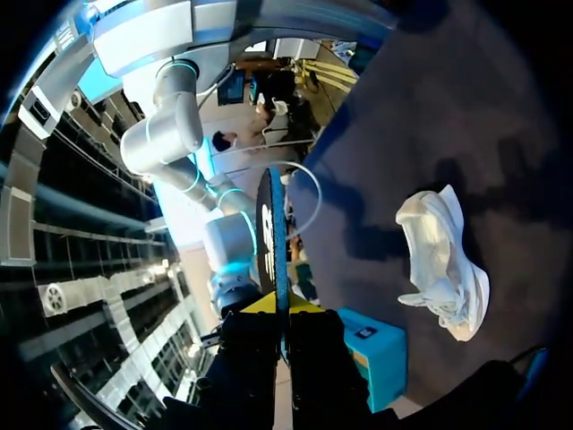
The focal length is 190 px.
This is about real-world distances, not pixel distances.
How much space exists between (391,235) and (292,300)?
1.296 feet

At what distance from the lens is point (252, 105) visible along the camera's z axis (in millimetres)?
2301

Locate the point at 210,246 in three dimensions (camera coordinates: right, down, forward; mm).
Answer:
(-155, 57, 375)

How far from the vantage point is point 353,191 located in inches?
20.29

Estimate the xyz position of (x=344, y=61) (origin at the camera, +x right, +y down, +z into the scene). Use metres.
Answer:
(0.353, -0.940, 0.789)

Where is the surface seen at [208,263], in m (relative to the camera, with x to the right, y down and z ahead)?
(-0.947, 0.545, 2.167)

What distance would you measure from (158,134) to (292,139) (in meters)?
2.064

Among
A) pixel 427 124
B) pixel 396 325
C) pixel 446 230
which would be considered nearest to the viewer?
pixel 446 230

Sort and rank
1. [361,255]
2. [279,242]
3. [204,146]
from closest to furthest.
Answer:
[279,242] < [361,255] < [204,146]

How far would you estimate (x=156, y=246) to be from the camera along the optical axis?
610.9 centimetres

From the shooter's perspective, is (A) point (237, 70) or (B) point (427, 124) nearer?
(B) point (427, 124)

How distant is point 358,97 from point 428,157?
234 millimetres

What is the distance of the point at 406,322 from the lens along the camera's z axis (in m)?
0.371

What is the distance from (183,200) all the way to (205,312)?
1.506 m

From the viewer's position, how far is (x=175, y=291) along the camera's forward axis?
20.694 feet

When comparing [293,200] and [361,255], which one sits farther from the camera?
[293,200]

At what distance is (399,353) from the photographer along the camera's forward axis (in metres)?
0.353

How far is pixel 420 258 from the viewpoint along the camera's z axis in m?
0.242

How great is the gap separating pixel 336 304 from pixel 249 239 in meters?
0.623

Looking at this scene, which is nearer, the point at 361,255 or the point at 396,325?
the point at 396,325

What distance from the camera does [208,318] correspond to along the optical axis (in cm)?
217.5

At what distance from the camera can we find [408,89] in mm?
234

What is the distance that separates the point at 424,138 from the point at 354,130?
21.2 cm
